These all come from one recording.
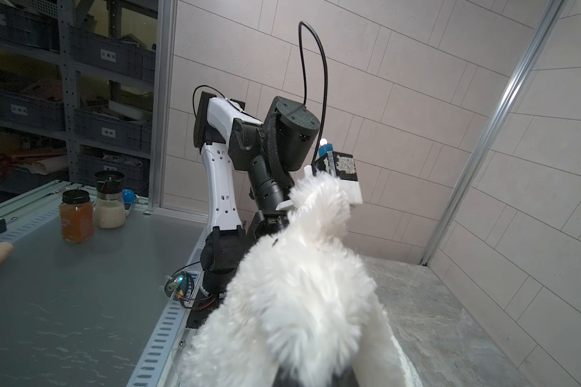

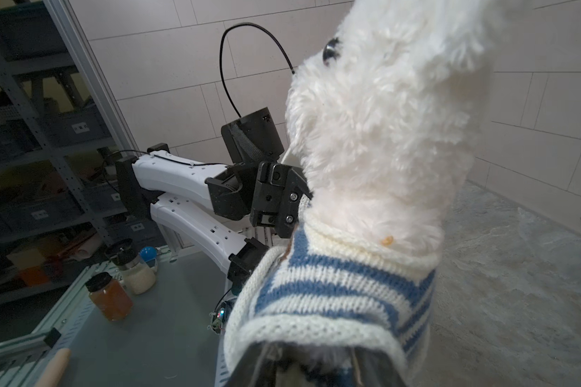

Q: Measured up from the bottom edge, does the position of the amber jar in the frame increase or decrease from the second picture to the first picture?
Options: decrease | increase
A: increase
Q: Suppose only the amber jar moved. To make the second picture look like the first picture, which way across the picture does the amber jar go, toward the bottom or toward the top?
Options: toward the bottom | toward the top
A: toward the top
